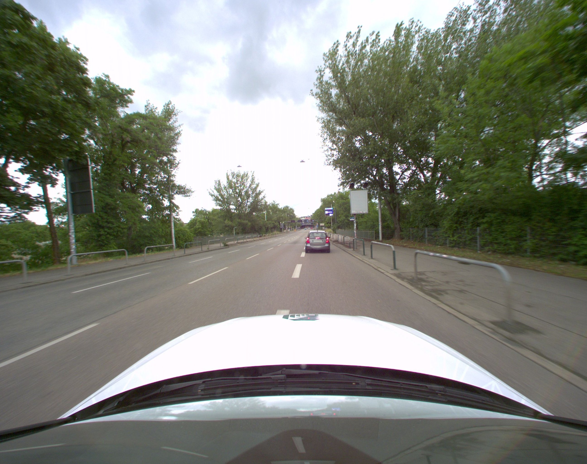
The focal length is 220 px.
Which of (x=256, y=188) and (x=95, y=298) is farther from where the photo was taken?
(x=256, y=188)

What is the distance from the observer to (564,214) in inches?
280

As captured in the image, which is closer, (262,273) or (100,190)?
(262,273)

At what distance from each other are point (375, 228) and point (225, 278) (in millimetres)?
20288

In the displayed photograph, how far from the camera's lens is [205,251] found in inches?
829

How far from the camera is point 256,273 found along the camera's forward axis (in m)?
7.94

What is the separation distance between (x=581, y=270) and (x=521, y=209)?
3.51m

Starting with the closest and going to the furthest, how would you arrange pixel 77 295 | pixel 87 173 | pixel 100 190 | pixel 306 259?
pixel 77 295 < pixel 306 259 < pixel 87 173 < pixel 100 190

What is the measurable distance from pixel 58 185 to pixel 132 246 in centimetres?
1150

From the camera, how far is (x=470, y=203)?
10.6 m

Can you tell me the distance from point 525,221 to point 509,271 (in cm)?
356

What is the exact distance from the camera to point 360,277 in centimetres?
705

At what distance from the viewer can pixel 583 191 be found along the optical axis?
6.33 m

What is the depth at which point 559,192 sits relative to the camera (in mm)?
7743

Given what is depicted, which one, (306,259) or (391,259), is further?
(306,259)

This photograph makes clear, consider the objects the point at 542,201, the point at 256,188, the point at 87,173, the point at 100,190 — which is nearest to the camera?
the point at 542,201

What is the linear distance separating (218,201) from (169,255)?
37601 millimetres

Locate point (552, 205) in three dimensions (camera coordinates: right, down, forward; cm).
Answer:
(869, -85, 748)

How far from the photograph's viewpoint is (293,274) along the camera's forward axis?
763 cm

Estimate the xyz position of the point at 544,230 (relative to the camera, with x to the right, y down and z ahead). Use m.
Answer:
(8.44, 0.00, 7.52)

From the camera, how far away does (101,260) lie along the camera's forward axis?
14.3 metres

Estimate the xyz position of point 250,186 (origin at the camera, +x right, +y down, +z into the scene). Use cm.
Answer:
(-1218, -1121, 5669)

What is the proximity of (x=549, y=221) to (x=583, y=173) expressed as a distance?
5.57ft
